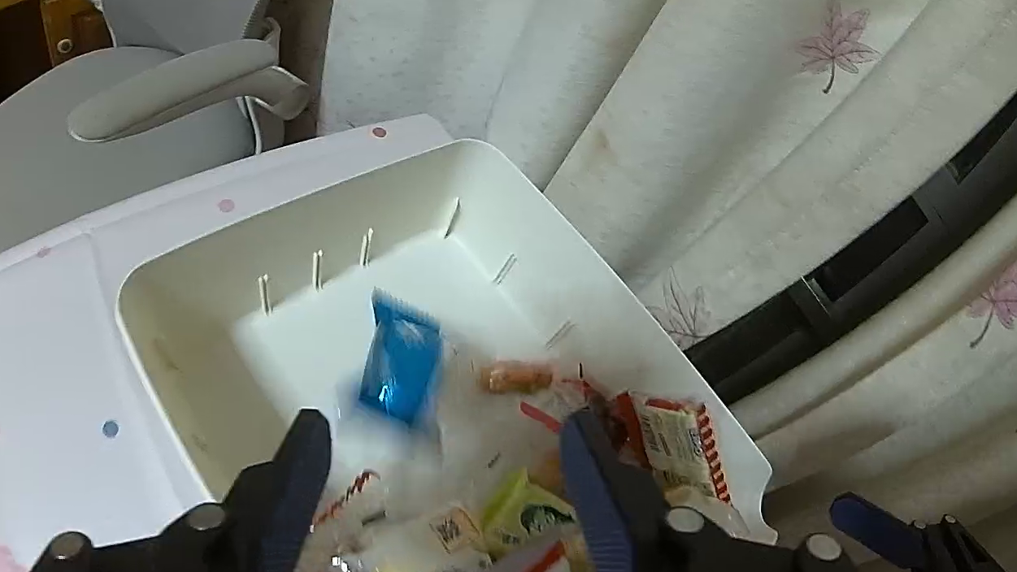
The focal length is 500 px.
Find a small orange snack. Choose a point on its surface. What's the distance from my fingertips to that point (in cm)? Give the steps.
Where the fingertips would meet: at (439, 426), depth ≈ 13.1 cm
Small orange snack: at (516, 377), depth ≈ 30.6 cm
Forward = object depth - fingertip depth = 30.6 - 13.1 = 17.5 cm
Right of the fingertips ≈ 4.8 cm
Down from the fingertips ≈ 1.6 cm
Total distance = sqrt(forward^2 + right^2 + down^2) = sqrt(17.5^2 + 4.8^2 + 1.6^2) = 18.2 cm
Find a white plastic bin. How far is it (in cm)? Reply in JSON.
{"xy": [564, 273], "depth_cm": 31.3}
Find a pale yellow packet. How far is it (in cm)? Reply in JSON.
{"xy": [419, 566], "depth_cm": 18.6}
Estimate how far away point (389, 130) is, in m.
0.427
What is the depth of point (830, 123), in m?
0.194
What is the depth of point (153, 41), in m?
0.667
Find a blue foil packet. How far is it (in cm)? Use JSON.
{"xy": [402, 371], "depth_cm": 27.7}
